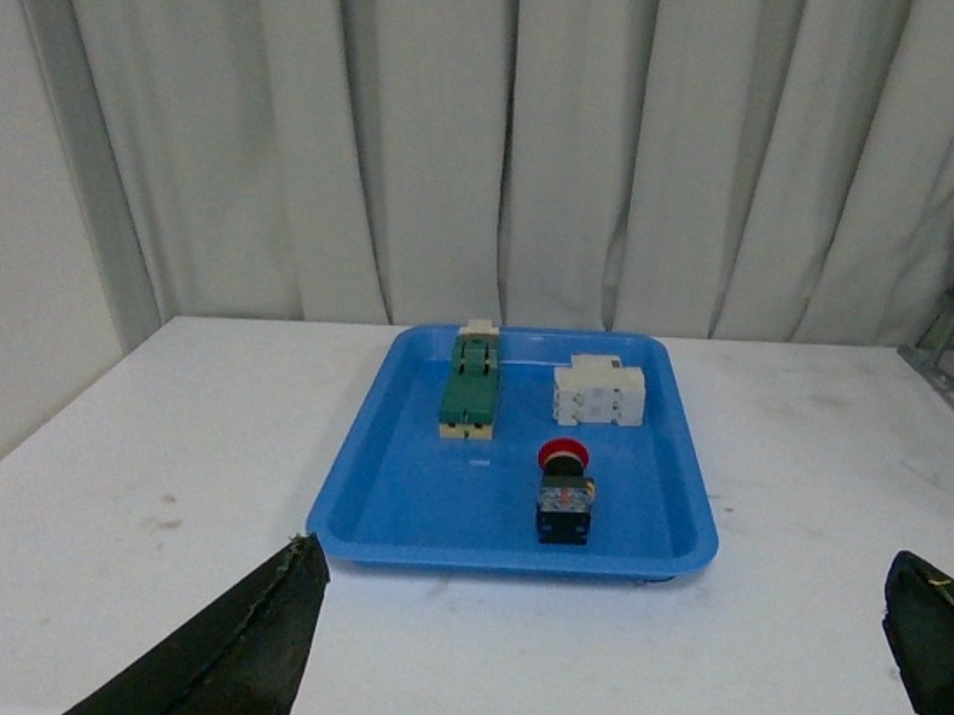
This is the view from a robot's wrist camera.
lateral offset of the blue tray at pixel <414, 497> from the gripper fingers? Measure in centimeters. left by 9.5 centimeters
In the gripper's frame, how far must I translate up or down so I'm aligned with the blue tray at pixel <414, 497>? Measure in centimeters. down by 25.3 centimeters
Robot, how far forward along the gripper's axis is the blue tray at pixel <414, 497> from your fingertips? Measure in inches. about 13.2 inches
